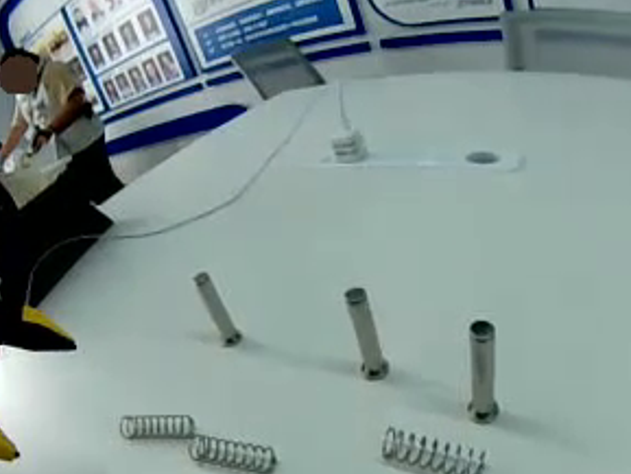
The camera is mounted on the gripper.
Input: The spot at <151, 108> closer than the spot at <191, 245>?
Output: No.
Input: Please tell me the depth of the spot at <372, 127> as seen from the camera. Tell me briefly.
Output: Depth: 71.8 cm.
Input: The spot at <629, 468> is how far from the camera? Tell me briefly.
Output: It's roughly 15.9 cm from the lens.
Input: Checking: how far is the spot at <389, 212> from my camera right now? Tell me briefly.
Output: The camera is 43.9 cm from the spot at <389, 212>.
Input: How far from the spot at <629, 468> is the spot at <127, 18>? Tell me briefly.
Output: Approximately 352.5 cm.
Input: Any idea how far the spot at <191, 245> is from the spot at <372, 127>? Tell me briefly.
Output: I get 36.2 cm.
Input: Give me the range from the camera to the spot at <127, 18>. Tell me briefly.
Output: Somewhere near 286.4 cm.
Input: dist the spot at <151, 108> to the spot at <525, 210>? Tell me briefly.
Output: Around 335.3 cm.
